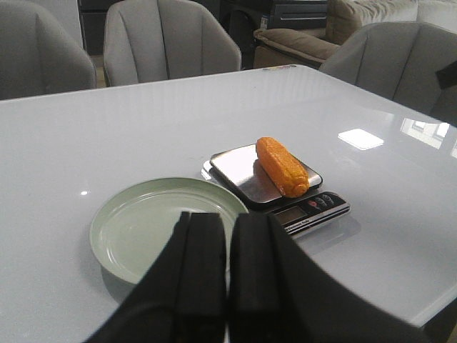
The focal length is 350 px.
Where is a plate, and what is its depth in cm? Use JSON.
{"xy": [114, 251], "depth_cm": 41.5}
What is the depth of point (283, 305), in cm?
7.5
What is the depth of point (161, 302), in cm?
7.1
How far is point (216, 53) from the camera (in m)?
1.27
